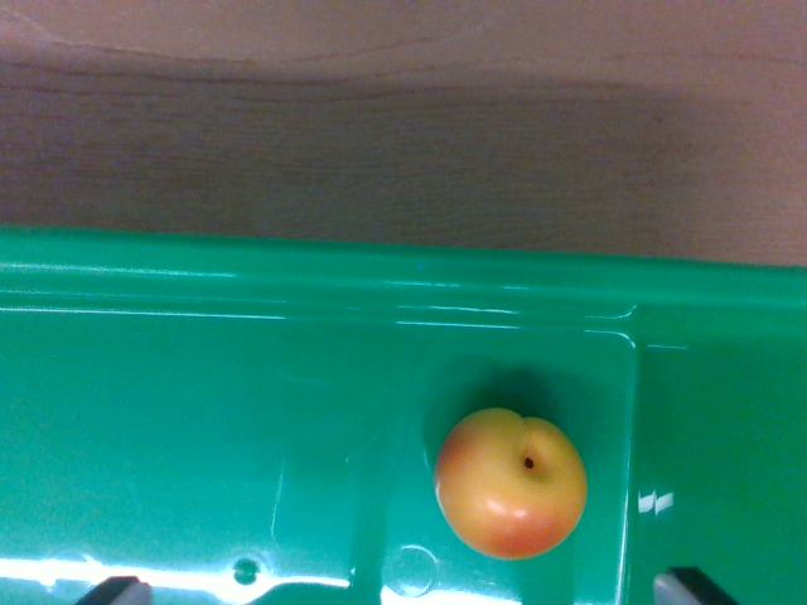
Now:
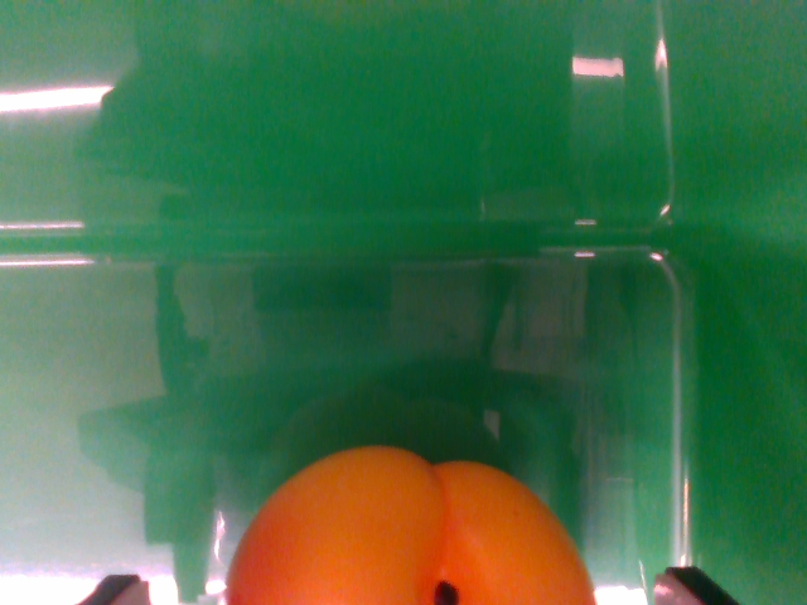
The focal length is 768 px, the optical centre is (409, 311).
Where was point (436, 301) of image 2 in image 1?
[523, 348]
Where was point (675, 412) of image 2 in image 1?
[629, 406]
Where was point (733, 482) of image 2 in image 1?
[652, 438]
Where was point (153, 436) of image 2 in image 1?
[393, 399]
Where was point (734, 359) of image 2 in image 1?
[655, 383]
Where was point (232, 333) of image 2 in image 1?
[432, 356]
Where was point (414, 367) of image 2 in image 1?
[510, 377]
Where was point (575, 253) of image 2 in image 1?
[587, 330]
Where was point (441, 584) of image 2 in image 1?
[527, 460]
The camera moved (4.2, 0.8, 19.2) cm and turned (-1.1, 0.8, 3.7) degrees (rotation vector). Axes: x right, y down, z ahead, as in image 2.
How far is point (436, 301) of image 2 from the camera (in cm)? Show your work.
In image 1: (523, 348)
Lens distortion: small
Without the rotation = (523, 348) rotated by (1.1, -0.8, -3.7) degrees = (514, 326)
Shift in x = 514 - 436 = 78 px
Pixels from centre = 514 - 409 = 105 px
Depth = (focal length × move right - pixels from centre × move ahead) / shift = (768 × 4.2 - 105 × 19.2) / 78 = (3225.6 - 2016) / 78 = 1209.6 / 78 = 15.5 cm
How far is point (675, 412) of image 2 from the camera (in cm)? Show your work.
In image 1: (629, 406)
Lens distortion: small
Without the rotation = (629, 406) rotated by (1.1, -0.8, -3.7) degrees = (622, 377)
Shift in x = 622 - 675 = -53 px
Pixels from centre = 622 - 409 = 213 px
Depth = (focal length × move right - pixels from centre × move ahead) / shift = (768 × 4.2 - 213 × 19.2) / (-53) = (3225.6 - 4089.6) / (-53) = -864 / (-53) = 16.3 cm
